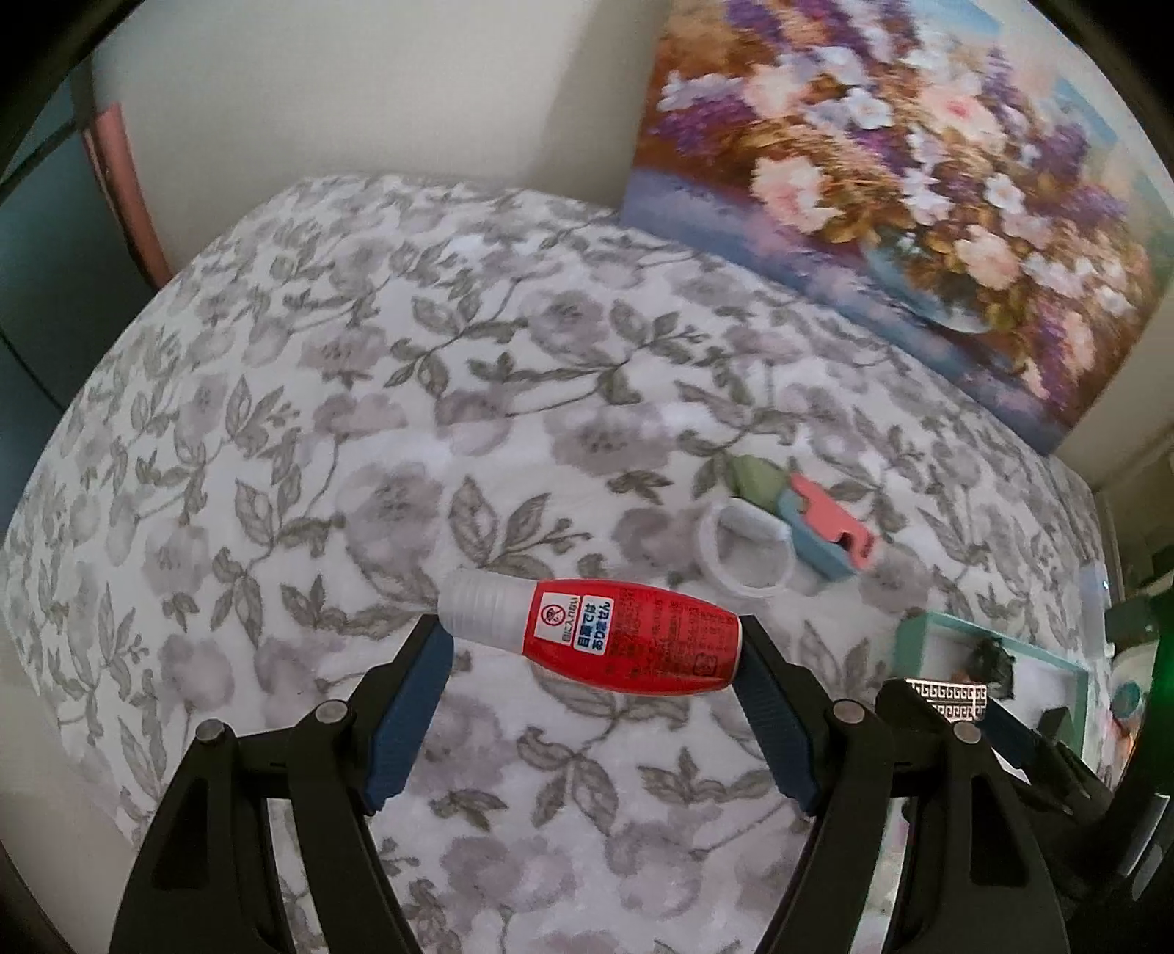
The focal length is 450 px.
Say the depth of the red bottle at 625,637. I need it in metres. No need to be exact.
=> 0.10 metres.
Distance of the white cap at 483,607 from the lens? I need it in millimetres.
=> 99 millimetres.
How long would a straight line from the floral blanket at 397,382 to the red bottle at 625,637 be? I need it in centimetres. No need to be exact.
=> 25 centimetres.
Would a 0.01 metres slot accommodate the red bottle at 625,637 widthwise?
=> No.
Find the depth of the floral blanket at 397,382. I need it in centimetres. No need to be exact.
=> 27 centimetres.
